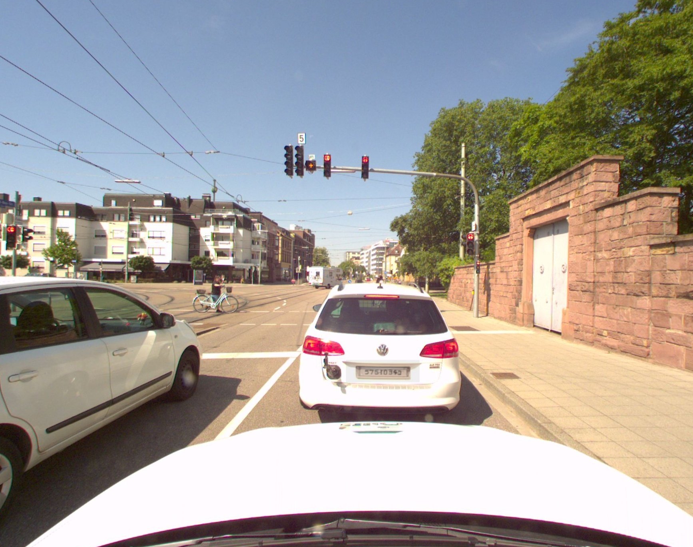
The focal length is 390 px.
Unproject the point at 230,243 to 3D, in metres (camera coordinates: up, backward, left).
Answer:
(5.27, -70.40, 20.37)

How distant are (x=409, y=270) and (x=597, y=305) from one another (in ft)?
146

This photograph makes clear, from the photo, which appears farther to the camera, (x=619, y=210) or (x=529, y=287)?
(x=529, y=287)

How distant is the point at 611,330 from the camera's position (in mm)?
7056

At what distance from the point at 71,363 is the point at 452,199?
22821 mm

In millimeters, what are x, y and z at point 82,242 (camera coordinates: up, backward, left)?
(4937, -66134, 43108)

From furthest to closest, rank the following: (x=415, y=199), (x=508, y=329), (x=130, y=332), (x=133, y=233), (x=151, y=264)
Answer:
(x=133, y=233)
(x=151, y=264)
(x=415, y=199)
(x=508, y=329)
(x=130, y=332)

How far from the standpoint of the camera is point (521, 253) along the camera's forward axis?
11.5 m

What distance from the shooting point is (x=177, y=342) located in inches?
185

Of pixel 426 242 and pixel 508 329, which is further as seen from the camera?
pixel 426 242

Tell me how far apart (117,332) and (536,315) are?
1056 cm

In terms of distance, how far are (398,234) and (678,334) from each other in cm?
2465

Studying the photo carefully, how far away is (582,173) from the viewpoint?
811 centimetres

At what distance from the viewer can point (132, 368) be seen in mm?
3779

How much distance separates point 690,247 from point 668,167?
9.17 meters

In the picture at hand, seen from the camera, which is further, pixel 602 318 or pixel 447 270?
pixel 447 270

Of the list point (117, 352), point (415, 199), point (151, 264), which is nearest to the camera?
point (117, 352)

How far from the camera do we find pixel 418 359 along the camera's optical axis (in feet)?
12.0

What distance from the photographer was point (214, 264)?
70510 mm

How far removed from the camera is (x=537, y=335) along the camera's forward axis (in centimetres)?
942

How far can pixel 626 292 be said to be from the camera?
665cm

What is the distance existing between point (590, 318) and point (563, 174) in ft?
11.3

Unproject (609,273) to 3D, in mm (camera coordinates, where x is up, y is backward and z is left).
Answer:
(1, -7191, -5057)
